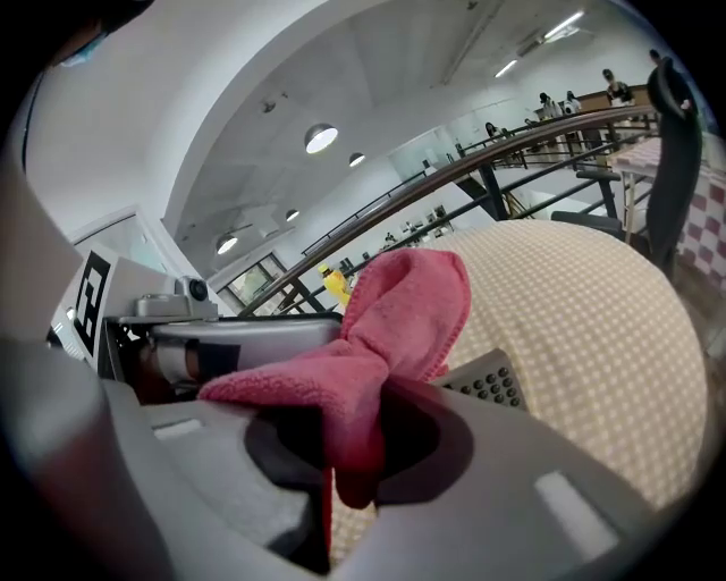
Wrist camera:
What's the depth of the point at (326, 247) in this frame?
1.03 m
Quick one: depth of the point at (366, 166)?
5.84 m
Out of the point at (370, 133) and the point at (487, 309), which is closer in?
the point at (487, 309)
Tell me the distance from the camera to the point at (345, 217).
6.92 m
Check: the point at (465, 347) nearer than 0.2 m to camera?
no
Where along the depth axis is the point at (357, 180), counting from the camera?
6.16 m
